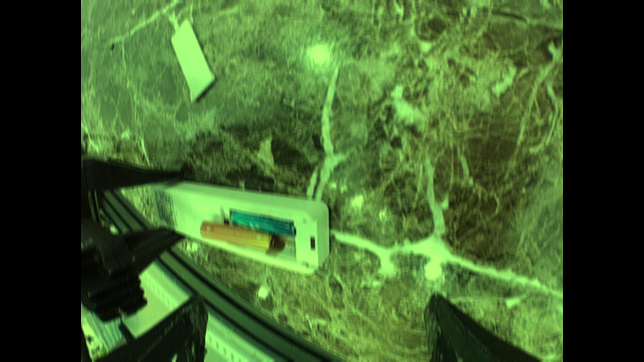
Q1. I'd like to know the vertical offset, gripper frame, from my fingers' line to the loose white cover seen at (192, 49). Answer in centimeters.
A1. up: 10.6

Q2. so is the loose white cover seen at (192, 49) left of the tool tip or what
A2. Yes.

